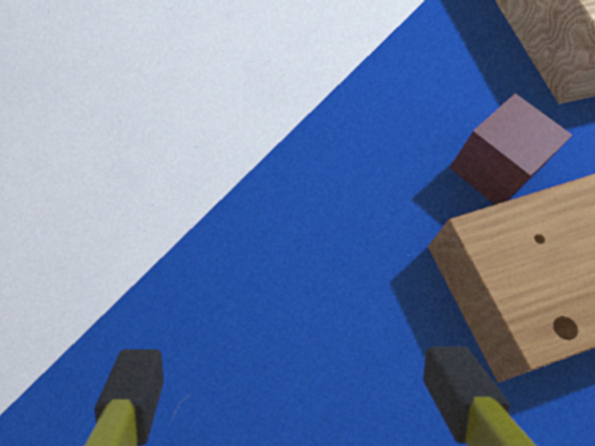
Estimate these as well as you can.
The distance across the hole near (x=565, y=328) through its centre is 1.1 centimetres.
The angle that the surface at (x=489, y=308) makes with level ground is 89 deg.
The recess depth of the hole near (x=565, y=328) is 0.9 centimetres.
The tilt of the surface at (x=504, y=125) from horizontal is 0 deg.
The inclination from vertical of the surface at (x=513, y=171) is 1 deg.
